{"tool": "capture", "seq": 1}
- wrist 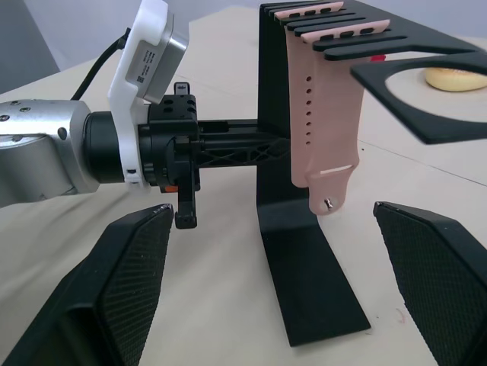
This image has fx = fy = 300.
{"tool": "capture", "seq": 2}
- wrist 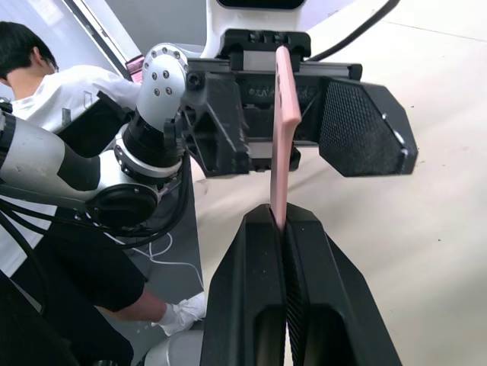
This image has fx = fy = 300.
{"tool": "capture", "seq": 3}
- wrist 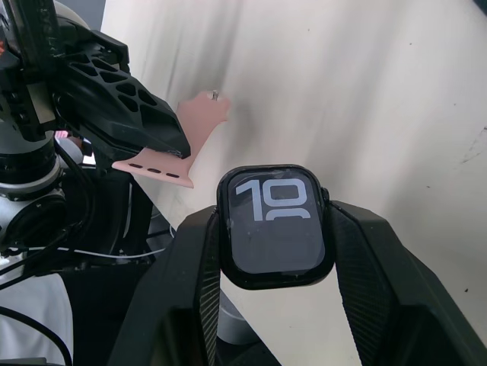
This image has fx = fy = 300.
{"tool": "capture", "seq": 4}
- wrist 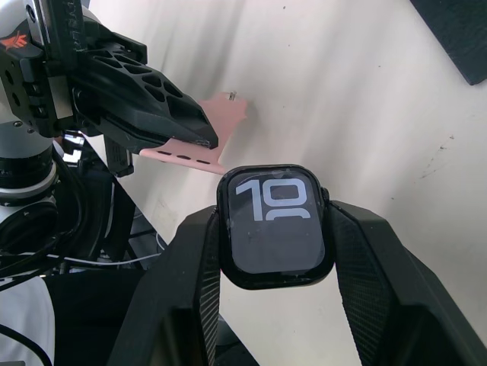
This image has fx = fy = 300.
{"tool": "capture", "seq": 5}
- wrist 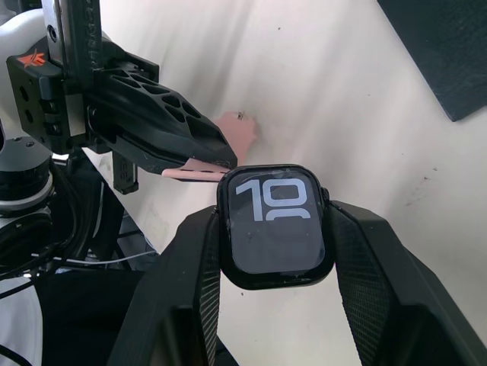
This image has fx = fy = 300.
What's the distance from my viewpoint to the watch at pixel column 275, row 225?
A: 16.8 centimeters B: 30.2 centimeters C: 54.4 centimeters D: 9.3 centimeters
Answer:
D
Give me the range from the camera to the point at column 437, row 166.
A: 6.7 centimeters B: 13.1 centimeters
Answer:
B
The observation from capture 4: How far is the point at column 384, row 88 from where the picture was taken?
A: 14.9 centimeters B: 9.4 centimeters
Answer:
A
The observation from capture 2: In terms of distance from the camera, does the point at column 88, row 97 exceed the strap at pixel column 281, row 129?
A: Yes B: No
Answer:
A
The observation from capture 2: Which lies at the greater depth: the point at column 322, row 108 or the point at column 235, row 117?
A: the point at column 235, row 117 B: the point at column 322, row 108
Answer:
B
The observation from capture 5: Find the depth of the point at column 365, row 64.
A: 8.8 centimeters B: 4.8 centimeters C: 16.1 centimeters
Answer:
C
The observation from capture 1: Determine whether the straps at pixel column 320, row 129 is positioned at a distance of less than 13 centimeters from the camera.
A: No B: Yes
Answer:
A
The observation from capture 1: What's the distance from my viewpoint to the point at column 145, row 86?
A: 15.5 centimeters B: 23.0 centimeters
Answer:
A
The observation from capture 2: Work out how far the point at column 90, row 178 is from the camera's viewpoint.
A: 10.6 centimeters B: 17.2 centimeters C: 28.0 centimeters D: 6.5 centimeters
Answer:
C
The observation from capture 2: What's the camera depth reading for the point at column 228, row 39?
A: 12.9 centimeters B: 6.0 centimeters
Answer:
A
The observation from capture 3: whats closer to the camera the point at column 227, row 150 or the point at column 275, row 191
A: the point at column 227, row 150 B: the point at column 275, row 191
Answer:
B
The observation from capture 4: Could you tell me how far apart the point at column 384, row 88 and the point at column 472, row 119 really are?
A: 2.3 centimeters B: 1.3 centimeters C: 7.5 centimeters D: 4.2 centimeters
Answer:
D
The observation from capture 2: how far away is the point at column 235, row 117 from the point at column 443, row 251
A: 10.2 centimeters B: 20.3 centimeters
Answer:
B
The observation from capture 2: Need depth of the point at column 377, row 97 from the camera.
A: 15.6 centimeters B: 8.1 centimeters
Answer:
B
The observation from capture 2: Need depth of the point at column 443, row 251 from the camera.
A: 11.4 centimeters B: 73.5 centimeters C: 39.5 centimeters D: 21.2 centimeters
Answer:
D
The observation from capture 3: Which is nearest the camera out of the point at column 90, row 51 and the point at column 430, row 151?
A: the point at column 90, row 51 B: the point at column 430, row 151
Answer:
B
